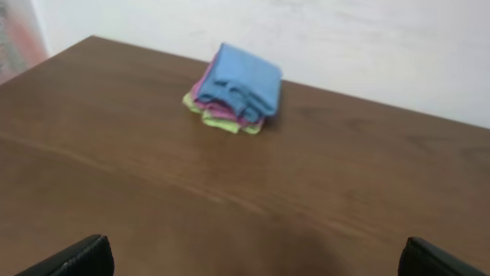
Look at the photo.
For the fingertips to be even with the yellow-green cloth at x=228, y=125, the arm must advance 39.7 centimetres.
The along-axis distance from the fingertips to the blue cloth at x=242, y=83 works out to 37.1 centimetres.
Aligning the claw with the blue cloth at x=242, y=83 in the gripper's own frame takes 1.7 centimetres left and 5.2 centimetres down.
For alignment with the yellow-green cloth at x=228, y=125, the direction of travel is left.
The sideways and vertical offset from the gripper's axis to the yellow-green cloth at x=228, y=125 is 4.1 centimetres left and 12.8 centimetres down.
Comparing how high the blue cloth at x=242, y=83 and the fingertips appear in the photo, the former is higher.
